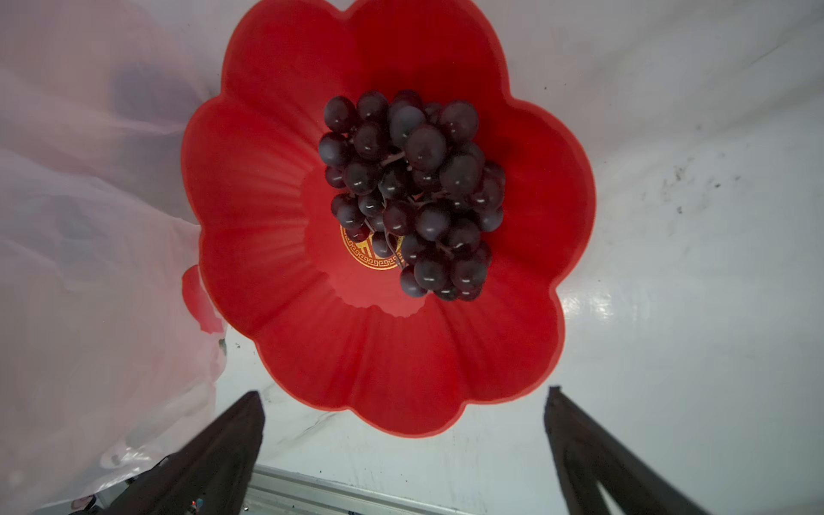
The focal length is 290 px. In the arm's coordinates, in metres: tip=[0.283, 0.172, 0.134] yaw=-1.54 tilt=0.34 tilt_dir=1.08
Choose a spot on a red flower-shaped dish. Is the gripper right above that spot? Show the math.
Red flower-shaped dish: at (401, 356)
Spot straight below the gripper: (456, 271)
Error right in the picture ~ -0.036 m
Error up in the picture ~ -0.064 m
Picture right, in the arm's axes = (cos(yaw), sin(yaw)) = (cos(-1.54), sin(-1.54)) = (0.031, -1.000)
Picture up, in the arm's axes = (-sin(yaw), cos(yaw)) = (1.000, 0.031)
Move = error right * picture right + error up * picture up = -0.036 * (0.031, -1.000) + (-0.064) * (1.000, 0.031) = (-0.065, 0.034) m
Target = tip + move = (0.283, 0.172) + (-0.065, 0.034) = (0.218, 0.206) m
Distance to move = sqrt((-0.065)**2 + 0.034**2) = 0.073 m
Lined up (within 0.02 m)? 0.073 >= 0.02, so no
